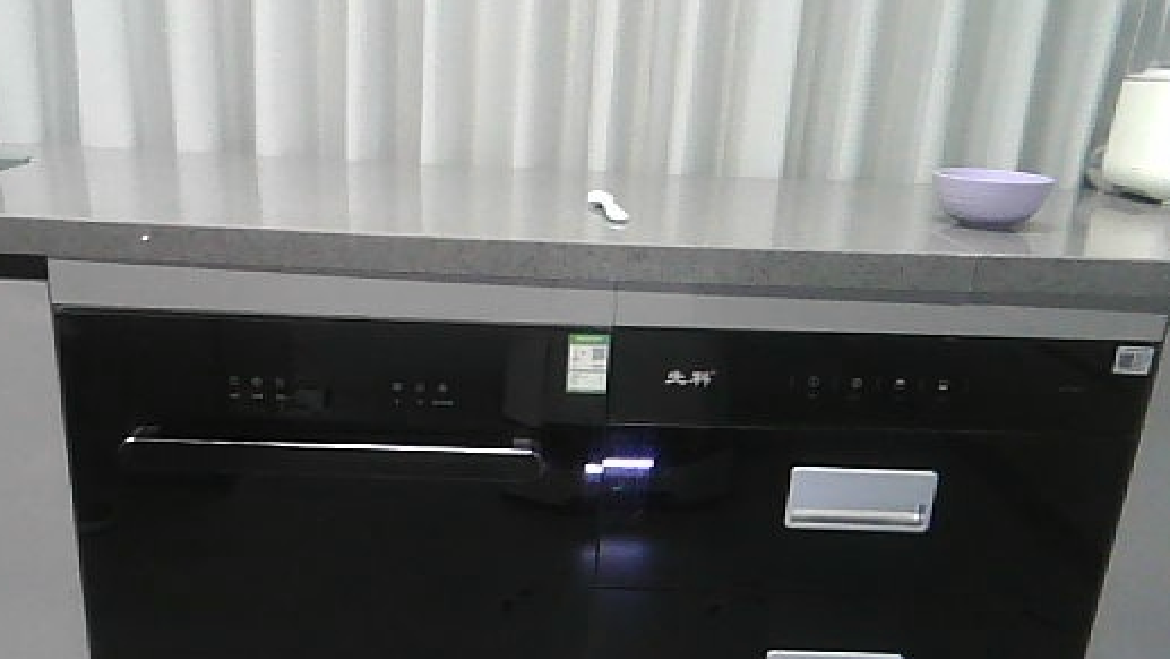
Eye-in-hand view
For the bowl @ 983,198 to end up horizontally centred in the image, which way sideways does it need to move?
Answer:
left
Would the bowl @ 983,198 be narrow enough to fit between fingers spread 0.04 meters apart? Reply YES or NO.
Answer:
NO
